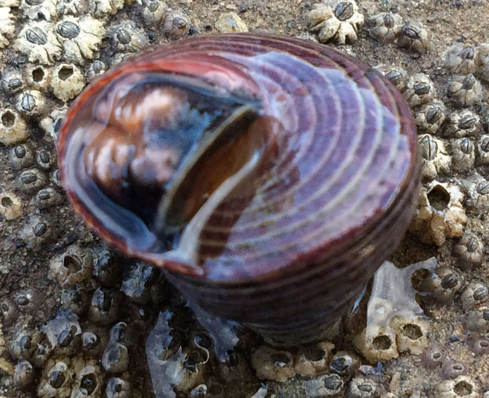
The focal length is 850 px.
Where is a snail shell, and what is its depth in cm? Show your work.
Location: (247, 175)
Endpoints: (63, 122), (409, 219)
Span in pixels = √((409 - 63)² + (219 - 122)²) = 359 px
Real span ≈ 2.2 cm
Depth = focal length × real span / span in pixels = 850 × 2.2 / 359 = 5.2 cm
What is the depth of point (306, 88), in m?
0.054
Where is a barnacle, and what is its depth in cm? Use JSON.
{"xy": [439, 213], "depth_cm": 6.7}
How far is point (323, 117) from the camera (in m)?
0.053
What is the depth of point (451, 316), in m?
0.068
